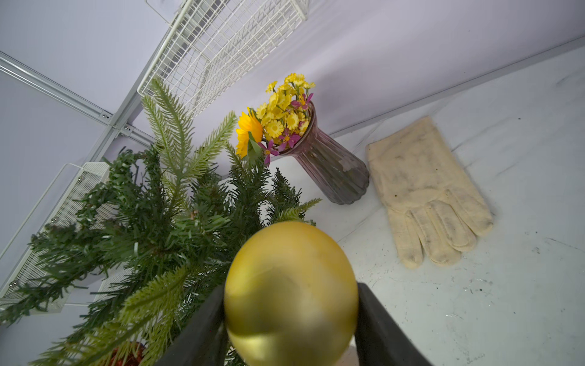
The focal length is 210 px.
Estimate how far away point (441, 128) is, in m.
0.38
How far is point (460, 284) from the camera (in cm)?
28.1
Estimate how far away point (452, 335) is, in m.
0.27
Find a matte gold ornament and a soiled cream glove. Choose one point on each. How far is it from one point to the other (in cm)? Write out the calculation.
Matte gold ornament: at (291, 285), depth ~ 7.8 cm
Soiled cream glove: at (431, 199), depth ~ 33.7 cm
Difference across the image ~ 23.4 cm
Depth difference = 33.7 - 7.8 = 25.9 cm
Distance = sqrt(difference across the image**2 + depth difference**2) = sqrt(23.4**2 + 25.9**2) = 34.9 cm
